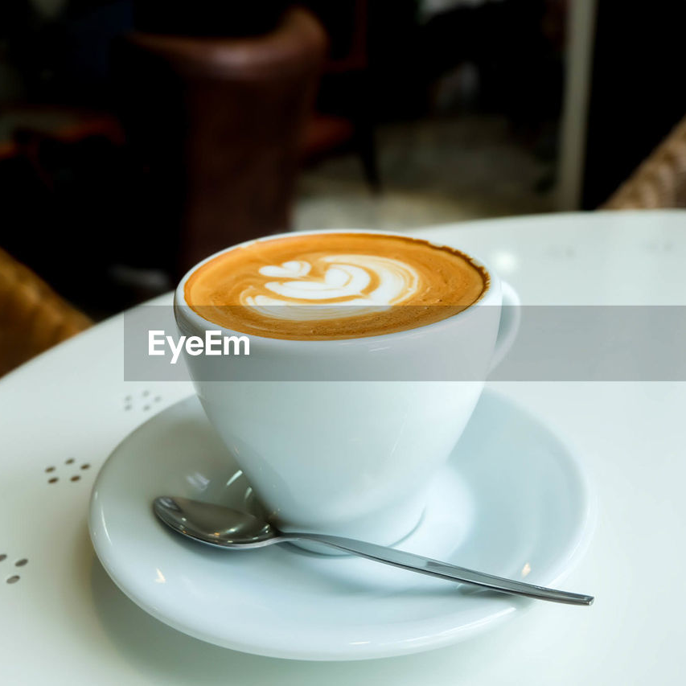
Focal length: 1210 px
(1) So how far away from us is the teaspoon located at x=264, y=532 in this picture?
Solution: 36.8cm
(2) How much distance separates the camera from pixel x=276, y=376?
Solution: 34.0cm
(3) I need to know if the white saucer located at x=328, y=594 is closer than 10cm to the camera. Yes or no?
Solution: no
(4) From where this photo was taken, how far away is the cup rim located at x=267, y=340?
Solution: 33.6cm
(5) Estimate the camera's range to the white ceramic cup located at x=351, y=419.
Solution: 34.6cm
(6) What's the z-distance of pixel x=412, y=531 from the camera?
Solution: 37.8cm
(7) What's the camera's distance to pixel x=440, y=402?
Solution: 35.5cm
